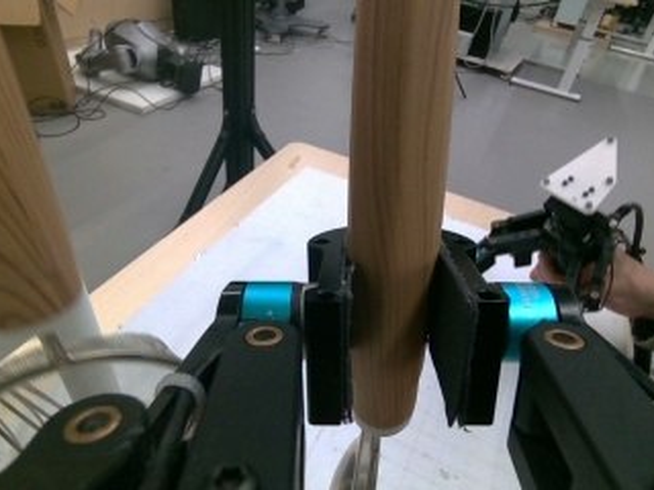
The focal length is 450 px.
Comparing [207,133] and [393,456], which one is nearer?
[393,456]

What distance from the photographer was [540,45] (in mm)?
3766

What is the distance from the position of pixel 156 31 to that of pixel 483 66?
88.12 inches

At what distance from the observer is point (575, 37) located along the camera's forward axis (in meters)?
3.005

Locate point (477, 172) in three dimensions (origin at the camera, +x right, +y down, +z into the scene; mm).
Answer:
(706, -341, 2052)

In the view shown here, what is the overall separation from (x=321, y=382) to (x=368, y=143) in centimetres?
4.5

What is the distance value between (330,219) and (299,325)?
21.79 inches

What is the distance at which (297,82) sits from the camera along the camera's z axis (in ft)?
8.764

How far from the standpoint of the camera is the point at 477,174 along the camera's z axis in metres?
2.041

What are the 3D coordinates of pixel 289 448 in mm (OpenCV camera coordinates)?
(-4, 23, 50)

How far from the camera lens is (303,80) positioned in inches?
106.33

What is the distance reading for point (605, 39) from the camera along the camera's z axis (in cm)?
389.0

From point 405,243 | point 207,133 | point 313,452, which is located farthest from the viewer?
point 207,133

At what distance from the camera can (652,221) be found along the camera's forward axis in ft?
6.234

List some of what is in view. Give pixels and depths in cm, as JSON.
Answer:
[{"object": "wooden handle", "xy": [399, 194], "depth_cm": 8.2}]

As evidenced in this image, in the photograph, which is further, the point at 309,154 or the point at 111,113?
the point at 111,113

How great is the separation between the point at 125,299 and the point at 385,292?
18.20 inches

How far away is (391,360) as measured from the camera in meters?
0.097
